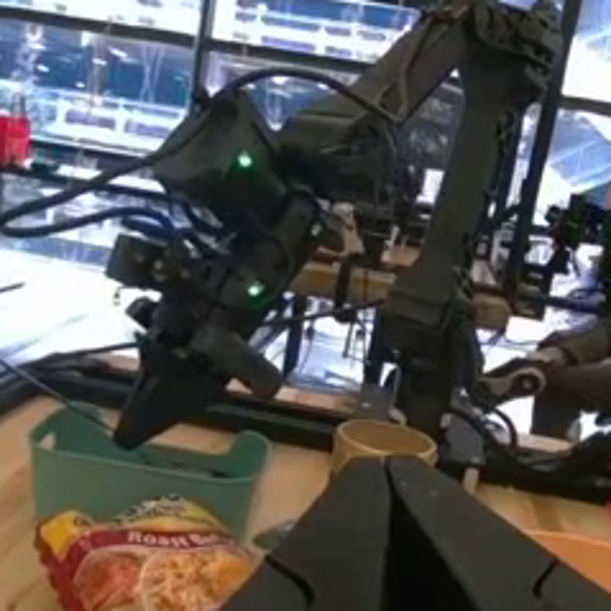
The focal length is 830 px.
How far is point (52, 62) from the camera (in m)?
4.30
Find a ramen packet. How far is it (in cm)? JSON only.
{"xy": [149, 568], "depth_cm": 42.2}
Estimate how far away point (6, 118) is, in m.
4.05
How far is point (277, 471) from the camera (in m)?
0.71
